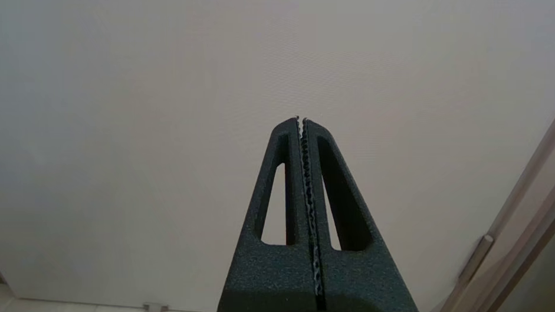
Assess if the spot at (446, 211) is at a larger distance from the camera than the spot at (127, 102). (Y/N)
Y
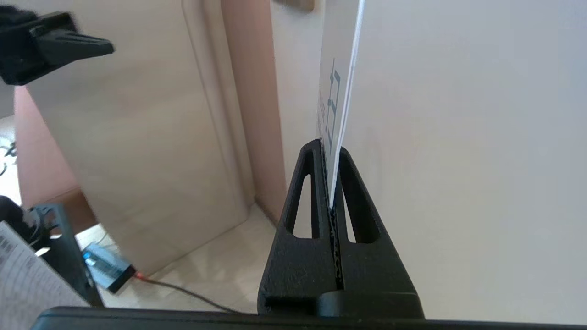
Assess if the spot at (142, 100) is at a larger distance from the camera than the spot at (4, 261). (Y/N)
Y
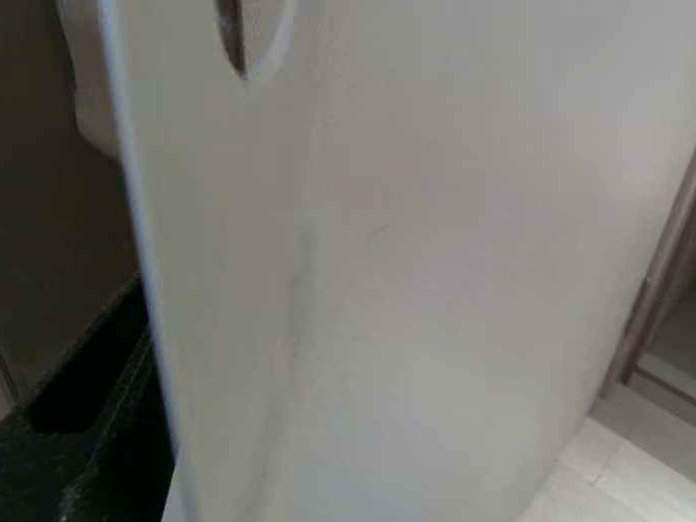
Assess if the spot at (372, 96) is at a larger distance from the camera than the spot at (3, 148). (Y/N)
Y
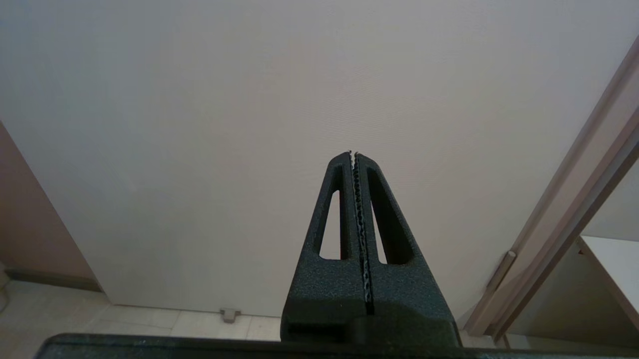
Assess if the spot at (371, 135) is at a larger distance from the camera than the spot at (380, 64). (Y/N)
Y
